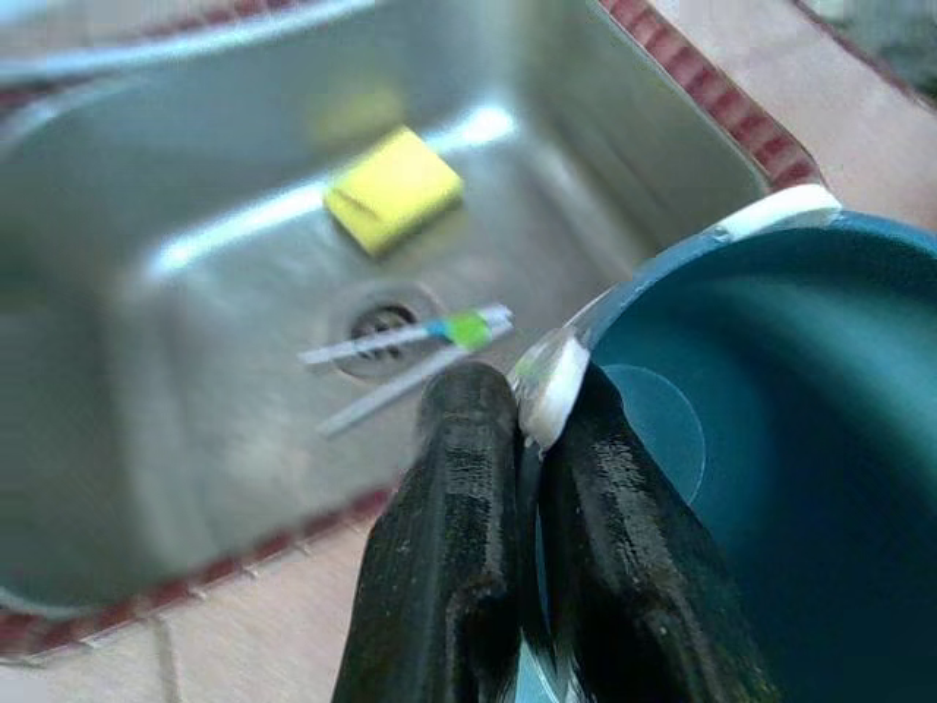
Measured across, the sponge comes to 0.091 m.
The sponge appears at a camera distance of 0.456 m.
